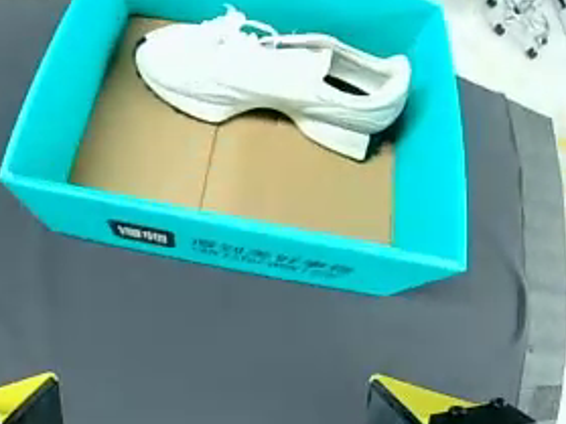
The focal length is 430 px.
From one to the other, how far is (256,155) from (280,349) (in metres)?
0.21

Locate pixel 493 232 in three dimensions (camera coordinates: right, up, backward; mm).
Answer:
(276, -24, -506)

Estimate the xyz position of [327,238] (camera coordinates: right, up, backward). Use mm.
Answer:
(32, -19, -304)

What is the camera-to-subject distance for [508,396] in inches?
17.59

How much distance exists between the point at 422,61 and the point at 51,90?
0.39 m

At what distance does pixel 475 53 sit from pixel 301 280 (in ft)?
5.71

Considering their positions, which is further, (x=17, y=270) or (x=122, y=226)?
(x=17, y=270)

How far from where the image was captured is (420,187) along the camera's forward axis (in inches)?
16.56

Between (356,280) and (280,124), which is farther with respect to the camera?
(280,124)

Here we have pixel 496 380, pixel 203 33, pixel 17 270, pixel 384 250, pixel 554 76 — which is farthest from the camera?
pixel 554 76

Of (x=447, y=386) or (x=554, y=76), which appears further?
(x=554, y=76)

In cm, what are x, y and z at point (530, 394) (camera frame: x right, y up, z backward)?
(33.4, -22.9, -45.4)

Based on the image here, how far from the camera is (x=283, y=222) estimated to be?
1.444 ft

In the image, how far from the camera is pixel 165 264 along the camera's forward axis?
40.6 cm

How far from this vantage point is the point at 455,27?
1740 millimetres

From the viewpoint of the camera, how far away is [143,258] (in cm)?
40.2

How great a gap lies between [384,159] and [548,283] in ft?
0.98

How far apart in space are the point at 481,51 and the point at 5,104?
75.49 inches

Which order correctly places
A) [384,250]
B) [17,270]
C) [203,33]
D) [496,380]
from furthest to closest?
[496,380]
[203,33]
[17,270]
[384,250]

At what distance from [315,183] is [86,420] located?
34.1 centimetres

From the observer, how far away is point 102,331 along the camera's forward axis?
372 mm

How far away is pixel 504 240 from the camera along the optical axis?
0.51 m

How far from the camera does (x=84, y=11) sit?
1.124 ft
